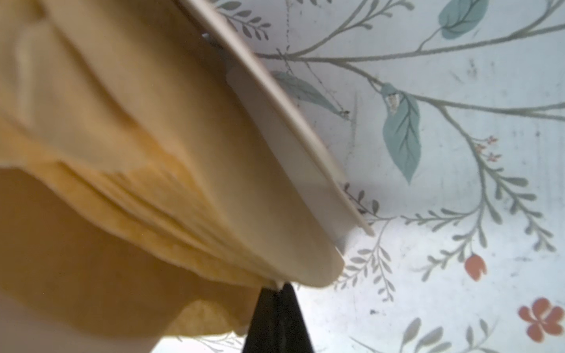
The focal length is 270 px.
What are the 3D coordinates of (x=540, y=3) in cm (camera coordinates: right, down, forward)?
(9.8, -6.1, 9.5)

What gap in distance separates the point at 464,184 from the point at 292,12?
0.102 meters

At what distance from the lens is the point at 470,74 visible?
105mm

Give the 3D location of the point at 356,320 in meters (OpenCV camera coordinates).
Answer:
(0.035, 0.063, 0.134)

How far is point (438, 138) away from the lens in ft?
0.366

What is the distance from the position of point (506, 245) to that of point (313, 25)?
0.392 ft

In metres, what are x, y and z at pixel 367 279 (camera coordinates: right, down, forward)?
(0.039, 0.044, 0.129)

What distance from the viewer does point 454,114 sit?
109 millimetres

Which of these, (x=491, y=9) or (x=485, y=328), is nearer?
(x=491, y=9)

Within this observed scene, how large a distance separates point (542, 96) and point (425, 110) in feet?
0.137

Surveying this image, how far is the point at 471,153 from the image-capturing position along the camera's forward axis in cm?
11.0

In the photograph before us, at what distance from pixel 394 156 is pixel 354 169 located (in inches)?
0.71

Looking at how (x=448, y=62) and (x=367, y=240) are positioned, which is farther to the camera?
(x=367, y=240)

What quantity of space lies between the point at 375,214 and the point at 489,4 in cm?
9.1

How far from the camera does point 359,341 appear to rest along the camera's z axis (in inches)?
5.33

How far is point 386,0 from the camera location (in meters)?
0.105

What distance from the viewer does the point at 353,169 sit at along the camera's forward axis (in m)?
0.121

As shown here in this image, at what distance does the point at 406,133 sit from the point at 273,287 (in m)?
0.079

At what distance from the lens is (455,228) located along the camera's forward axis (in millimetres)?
117

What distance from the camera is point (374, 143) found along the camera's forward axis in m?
0.117
